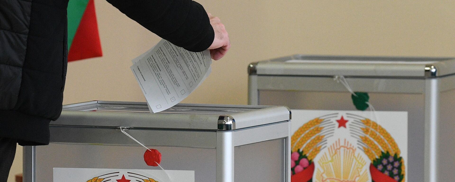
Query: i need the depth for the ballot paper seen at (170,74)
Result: 2.00 metres or so.
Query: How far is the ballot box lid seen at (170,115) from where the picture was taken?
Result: It's roughly 1.87 metres from the lens.
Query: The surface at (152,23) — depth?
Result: 1.81 metres from the camera.
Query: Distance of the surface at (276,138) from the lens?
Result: That's 1.98 metres.
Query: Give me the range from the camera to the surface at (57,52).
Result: It's 1.79 metres away.
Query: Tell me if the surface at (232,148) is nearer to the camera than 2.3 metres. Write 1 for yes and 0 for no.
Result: 1
